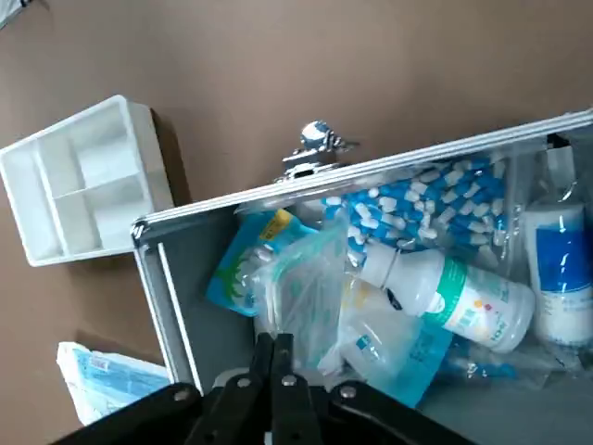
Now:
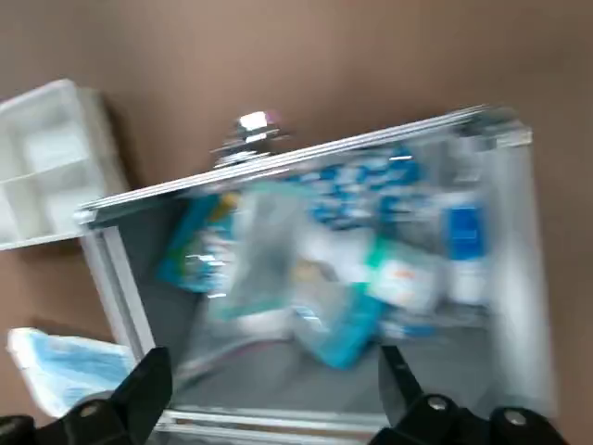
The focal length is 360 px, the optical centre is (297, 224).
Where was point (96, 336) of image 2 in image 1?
[137, 354]
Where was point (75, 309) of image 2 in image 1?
[118, 325]
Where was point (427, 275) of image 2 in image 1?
[512, 308]
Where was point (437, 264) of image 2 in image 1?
[525, 295]
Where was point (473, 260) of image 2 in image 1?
[571, 290]
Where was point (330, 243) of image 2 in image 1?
[391, 267]
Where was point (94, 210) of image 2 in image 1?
[145, 226]
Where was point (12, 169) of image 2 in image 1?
[66, 184]
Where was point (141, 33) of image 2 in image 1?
[195, 48]
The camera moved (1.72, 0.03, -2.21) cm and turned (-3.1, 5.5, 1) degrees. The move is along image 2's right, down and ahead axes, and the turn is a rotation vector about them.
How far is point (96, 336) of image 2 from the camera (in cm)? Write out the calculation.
Match in image 1: (137, 354)
Lens distortion: small
Without the rotation = (137, 354) rotated by (3.1, -5.5, -1) degrees = (99, 341)
Disparity in y = 341 - 336 = 5 px, too small to triangulate
Estimated depth: about 45.0 cm
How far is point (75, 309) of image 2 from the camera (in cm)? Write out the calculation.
Match in image 1: (118, 325)
Lens distortion: small
Without the rotation = (118, 325) rotated by (3.1, -5.5, -1) degrees = (77, 313)
Disparity in y = 313 - 309 = 4 px, too small to triangulate
Estimated depth: about 45.2 cm
